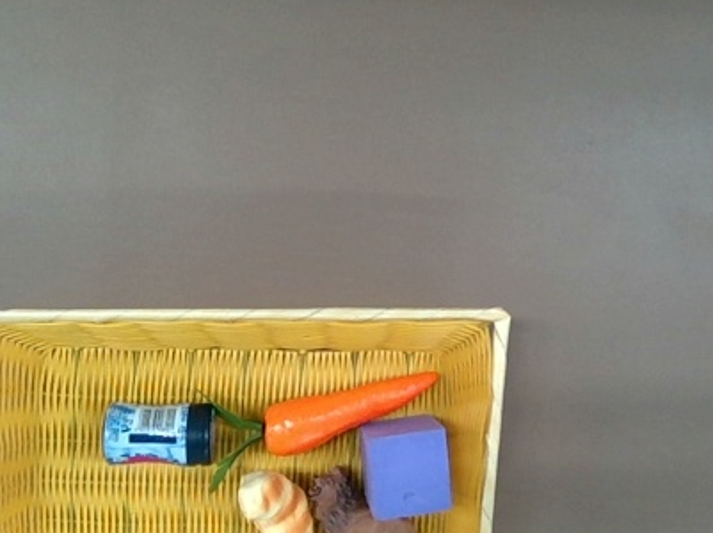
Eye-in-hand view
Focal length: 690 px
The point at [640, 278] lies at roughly 0.56 m from the camera.
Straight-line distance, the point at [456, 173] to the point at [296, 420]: 0.23 m.
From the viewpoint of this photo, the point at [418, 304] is 0.55 m away.
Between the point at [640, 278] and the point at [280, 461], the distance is 0.33 m.
